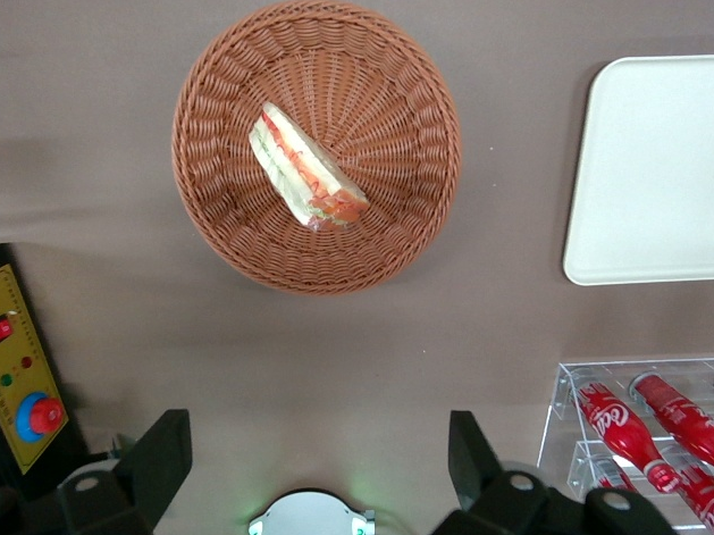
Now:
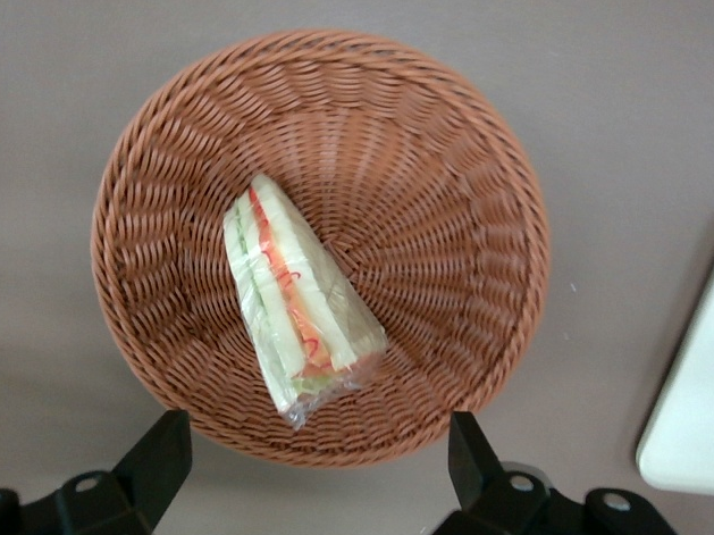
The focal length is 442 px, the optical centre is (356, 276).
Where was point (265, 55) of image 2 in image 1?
[258, 23]
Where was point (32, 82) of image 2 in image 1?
[114, 71]
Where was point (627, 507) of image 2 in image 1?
on the gripper
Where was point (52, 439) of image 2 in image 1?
[160, 319]
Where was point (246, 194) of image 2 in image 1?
[261, 118]
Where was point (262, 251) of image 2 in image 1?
[277, 145]
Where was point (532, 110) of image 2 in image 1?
[436, 28]
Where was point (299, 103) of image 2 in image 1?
[283, 52]
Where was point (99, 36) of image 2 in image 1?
[151, 33]
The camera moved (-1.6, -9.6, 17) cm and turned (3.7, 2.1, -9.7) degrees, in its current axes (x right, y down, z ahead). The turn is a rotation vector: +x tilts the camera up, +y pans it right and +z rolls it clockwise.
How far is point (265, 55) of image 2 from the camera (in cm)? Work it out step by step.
In image 1: (258, 23)
Lens distortion: small
Corrected for the turn = (258, 23) rotated by (-3.7, -2.1, 9.7) degrees = (285, 44)
Parallax in x = 285 - 265 = 20 px
Pixels from centre = 285 - 356 = -71 px
Depth = (focal length * move right - pixels from centre * move ahead) / parallax = (442 * (-1.6) - (-71) * 17) / 20 = (-707.2 - (-1207)) / 20 = 499.8 / 20 = 25.0 cm
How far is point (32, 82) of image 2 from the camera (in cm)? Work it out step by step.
In image 1: (114, 71)
Lens distortion: small
Corrected for the turn = (114, 71) rotated by (-3.7, -2.1, 9.7) degrees = (136, 63)
Parallax in x = 136 - 32 = 104 px
Pixels from centre = 136 - 356 = -220 px
Depth = (focal length * move right - pixels from centre * move ahead) / parallax = (442 * (-1.6) - (-220) * 17) / 104 = (-707.2 - (-3740)) / 104 = 3032.8 / 104 = 29.2 cm
